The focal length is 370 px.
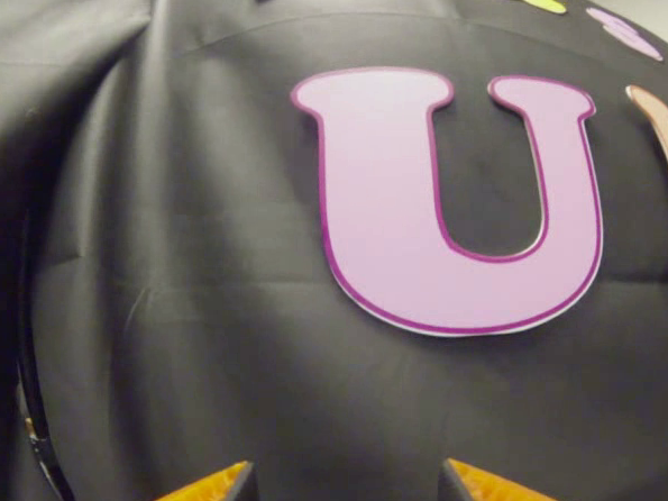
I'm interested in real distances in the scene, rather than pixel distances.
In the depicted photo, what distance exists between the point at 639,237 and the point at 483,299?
225mm

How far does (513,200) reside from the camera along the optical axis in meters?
0.332

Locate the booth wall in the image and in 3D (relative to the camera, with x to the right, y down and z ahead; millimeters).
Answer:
(213, 267), at (-115, 16, 339)

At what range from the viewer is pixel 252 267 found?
33.9 cm

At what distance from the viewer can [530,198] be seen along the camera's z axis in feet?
1.084

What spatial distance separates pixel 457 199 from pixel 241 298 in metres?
0.229

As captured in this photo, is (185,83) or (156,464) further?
(185,83)

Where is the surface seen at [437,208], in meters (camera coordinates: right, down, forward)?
(0.095, -0.048, 0.335)

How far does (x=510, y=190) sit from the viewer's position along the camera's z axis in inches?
13.17

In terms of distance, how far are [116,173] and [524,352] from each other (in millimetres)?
473

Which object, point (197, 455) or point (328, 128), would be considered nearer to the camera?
point (197, 455)

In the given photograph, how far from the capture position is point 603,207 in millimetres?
323

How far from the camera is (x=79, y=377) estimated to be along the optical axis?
299mm

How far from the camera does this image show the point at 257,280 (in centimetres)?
33.5

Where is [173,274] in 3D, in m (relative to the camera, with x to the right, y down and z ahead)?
(-0.157, 0.021, 0.337)

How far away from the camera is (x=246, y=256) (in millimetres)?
342

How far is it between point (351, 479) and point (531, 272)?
0.286 meters
